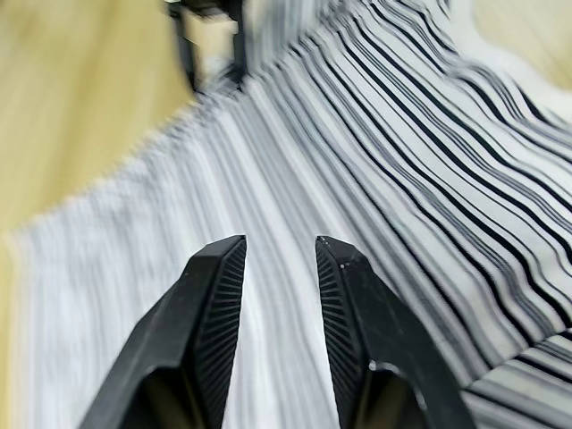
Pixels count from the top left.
[request] Is pixel (538, 219) in front of pixel (435, 88), as seen from the camera? Write 1 for yes and 0 for no.
[reply] 1
[request] Is pixel (382, 199) in front of pixel (277, 412), as seen from the camera? Write 1 for yes and 0 for no.
[reply] 0
[request] Is pixel (180, 185) in front of pixel (313, 204), as seen from the camera? Write 1 for yes and 0 for no.
[reply] 0
[request] Is pixel (391, 46) less than 100 mm away from where the picture was taken? Write 1 for yes and 0 for no.
[reply] 0
